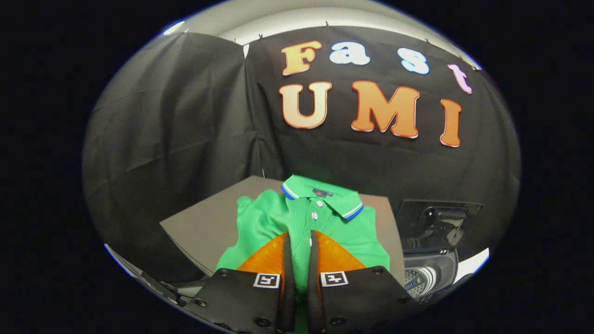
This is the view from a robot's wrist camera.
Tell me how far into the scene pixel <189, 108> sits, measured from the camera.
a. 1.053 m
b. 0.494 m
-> b. 0.494 m
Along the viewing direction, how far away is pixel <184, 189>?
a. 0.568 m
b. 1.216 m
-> a. 0.568 m
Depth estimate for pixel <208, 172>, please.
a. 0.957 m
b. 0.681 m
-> b. 0.681 m
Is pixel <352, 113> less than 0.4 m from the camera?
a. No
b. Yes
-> a. No
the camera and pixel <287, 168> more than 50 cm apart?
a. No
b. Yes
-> b. Yes
